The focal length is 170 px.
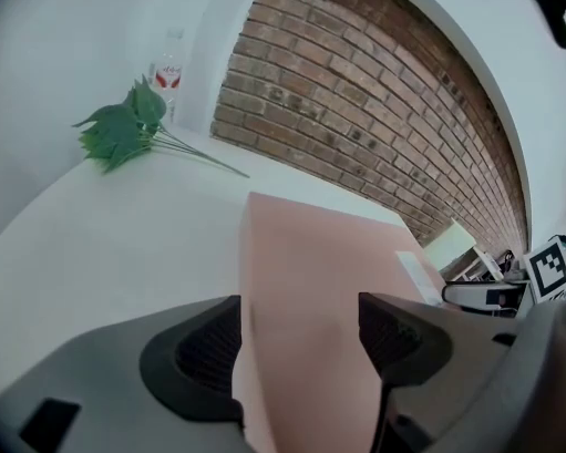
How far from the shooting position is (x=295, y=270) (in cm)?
11.4

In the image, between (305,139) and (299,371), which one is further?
(305,139)

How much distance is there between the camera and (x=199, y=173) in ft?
0.883

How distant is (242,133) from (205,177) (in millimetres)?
387

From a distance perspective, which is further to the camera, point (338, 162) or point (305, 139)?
point (338, 162)

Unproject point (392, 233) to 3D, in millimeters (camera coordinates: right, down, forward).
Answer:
(181, 13, 244)

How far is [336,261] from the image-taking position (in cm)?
12.7

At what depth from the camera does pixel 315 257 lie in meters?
0.126

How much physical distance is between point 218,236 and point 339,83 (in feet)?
1.940

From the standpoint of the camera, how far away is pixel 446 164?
22.25 inches

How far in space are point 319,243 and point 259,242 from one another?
0.050 metres

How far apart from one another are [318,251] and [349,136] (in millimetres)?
587

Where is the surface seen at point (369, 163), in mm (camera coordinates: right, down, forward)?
(354, -261, 607)

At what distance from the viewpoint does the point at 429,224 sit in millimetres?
827

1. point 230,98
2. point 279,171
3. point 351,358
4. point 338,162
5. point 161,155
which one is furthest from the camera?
point 338,162

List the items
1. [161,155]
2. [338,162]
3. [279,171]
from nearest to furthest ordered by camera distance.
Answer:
1. [161,155]
2. [279,171]
3. [338,162]

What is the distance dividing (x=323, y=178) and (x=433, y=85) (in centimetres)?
59.7

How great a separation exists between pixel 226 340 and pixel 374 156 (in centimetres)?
73.4

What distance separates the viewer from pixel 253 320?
0.339 feet

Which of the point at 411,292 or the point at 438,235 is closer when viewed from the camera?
the point at 411,292

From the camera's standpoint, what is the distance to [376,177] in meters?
0.649

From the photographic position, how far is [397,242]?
0.230 metres

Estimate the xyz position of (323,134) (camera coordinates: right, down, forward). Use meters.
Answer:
(0.144, -0.336, 0.546)
